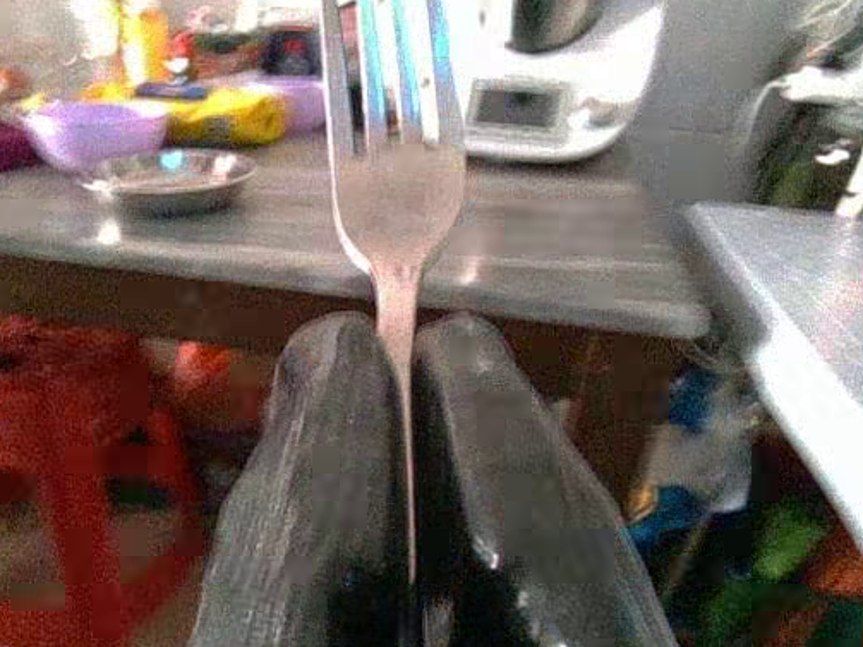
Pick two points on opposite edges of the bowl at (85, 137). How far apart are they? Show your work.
True size ~ 13.6 cm
Edges: (30, 137), (162, 137)
Apparent size = 162 - 30 = 132 px
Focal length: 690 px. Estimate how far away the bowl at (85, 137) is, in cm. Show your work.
Distance = focal length * true size / apparent size = 690 * 13.6 / 132 = 71.1 cm
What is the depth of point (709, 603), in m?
0.929
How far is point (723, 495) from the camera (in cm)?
79.3
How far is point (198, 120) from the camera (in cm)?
83.6
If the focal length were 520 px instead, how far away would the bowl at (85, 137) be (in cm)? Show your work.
Distance = focal length * true size / apparent size = 520 * 13.6 / 132 = 53.6 cm
